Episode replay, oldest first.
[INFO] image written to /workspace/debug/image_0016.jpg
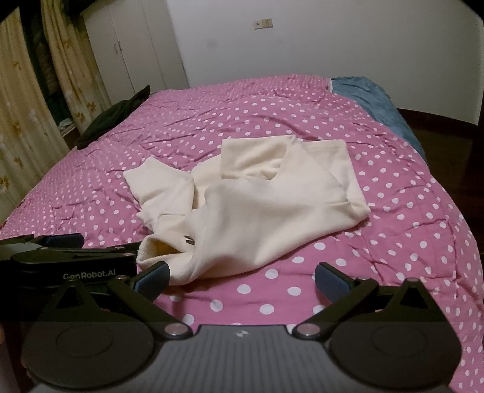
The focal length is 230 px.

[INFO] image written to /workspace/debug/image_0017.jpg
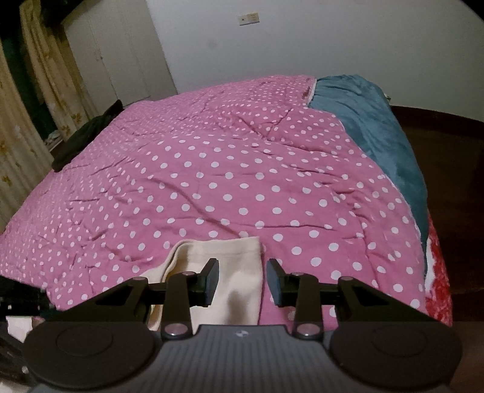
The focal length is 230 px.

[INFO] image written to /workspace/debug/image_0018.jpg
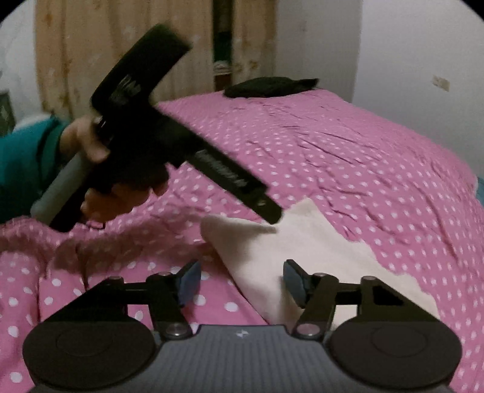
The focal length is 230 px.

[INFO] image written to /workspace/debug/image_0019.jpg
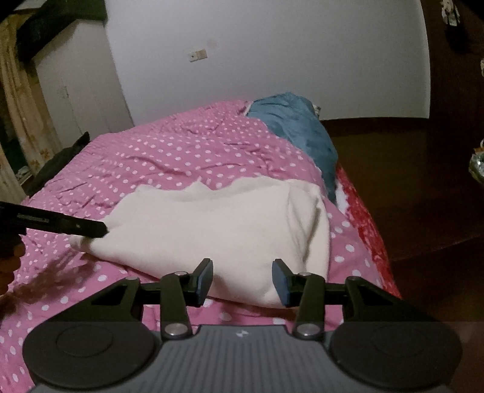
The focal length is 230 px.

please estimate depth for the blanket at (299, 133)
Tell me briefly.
The blanket at (299, 133) is at a depth of 62 centimetres.

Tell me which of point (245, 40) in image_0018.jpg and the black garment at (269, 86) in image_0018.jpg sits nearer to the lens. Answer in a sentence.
Of the black garment at (269, 86) in image_0018.jpg and point (245, 40) in image_0018.jpg, the one nearer the lens is the black garment at (269, 86) in image_0018.jpg.

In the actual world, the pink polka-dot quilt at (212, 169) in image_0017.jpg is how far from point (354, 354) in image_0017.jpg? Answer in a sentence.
Between the pink polka-dot quilt at (212, 169) in image_0017.jpg and point (354, 354) in image_0017.jpg, the distance is 27 centimetres.

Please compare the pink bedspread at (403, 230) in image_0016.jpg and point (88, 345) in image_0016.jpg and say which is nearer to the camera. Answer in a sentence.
From the camera's viewpoint, the closer of the pink bedspread at (403, 230) in image_0016.jpg and point (88, 345) in image_0016.jpg is point (88, 345) in image_0016.jpg.

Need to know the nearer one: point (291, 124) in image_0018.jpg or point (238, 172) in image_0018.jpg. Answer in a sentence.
Of point (291, 124) in image_0018.jpg and point (238, 172) in image_0018.jpg, the shallower in depth is point (238, 172) in image_0018.jpg.

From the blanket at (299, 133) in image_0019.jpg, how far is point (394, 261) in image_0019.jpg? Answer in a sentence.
The segment joining the blanket at (299, 133) in image_0019.jpg and point (394, 261) in image_0019.jpg has a length of 72 centimetres.

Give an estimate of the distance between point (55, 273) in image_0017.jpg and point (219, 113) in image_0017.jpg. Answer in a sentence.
Between point (55, 273) in image_0017.jpg and point (219, 113) in image_0017.jpg, the distance is 57 centimetres.

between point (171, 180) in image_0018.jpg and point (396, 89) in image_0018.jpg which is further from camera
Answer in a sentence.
Between point (396, 89) in image_0018.jpg and point (171, 180) in image_0018.jpg, the one that lies farther from the camera is point (396, 89) in image_0018.jpg.

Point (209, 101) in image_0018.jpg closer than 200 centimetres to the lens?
Yes

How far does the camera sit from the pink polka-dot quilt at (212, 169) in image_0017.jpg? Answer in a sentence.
The depth of the pink polka-dot quilt at (212, 169) in image_0017.jpg is 28 centimetres.

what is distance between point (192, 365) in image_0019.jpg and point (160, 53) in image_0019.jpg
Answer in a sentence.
Going straight from point (192, 365) in image_0019.jpg to point (160, 53) in image_0019.jpg covers 238 centimetres.

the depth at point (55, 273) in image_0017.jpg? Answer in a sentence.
The distance from the camera to point (55, 273) in image_0017.jpg comes out to 27 centimetres.

